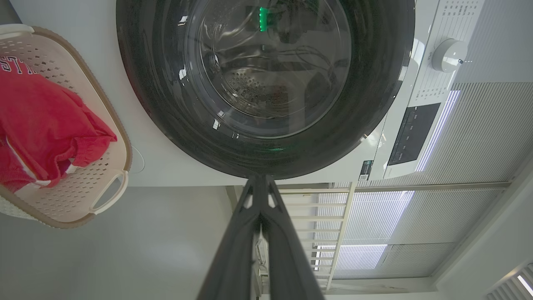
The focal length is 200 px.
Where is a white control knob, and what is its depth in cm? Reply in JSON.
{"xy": [452, 49], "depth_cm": 33.4}
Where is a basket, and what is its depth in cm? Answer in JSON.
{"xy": [58, 205], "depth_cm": 33.8}
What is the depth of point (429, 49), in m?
0.348
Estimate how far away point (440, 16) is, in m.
0.318
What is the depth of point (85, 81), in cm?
36.5
